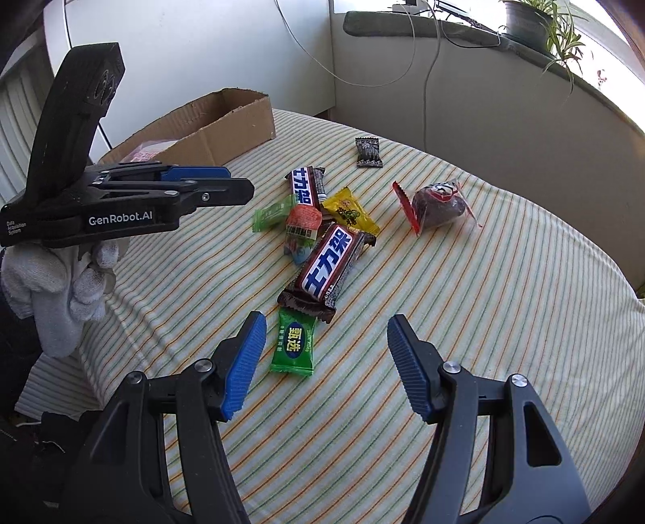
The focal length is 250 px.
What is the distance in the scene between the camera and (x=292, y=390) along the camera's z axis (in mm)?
132

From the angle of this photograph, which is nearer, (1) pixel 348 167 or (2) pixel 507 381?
(2) pixel 507 381

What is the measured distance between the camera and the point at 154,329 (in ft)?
0.504

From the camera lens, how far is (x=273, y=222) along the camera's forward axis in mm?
209

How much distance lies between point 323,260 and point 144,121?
42.3 centimetres

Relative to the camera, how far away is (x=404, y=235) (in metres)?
0.199

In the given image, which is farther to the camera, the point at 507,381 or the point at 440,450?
the point at 507,381

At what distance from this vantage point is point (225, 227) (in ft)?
0.717

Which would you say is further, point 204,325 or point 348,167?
point 348,167

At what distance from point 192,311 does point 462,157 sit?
65.0cm

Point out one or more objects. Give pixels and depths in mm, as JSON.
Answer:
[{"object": "yellow packet", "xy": [349, 212], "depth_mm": 197}, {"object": "red-edged dark snack", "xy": [437, 207], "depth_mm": 180}, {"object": "bright green candy", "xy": [292, 343], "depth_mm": 145}]

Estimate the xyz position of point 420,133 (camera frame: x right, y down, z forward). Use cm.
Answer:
(25.3, -32.1, 56.8)

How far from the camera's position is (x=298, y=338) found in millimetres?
147

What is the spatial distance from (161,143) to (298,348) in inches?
13.67

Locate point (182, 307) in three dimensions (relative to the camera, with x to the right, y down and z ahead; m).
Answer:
(-0.111, 0.041, 0.168)

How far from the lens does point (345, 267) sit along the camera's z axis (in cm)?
16.4

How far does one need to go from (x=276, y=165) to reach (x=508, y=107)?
519mm

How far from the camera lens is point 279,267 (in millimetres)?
189
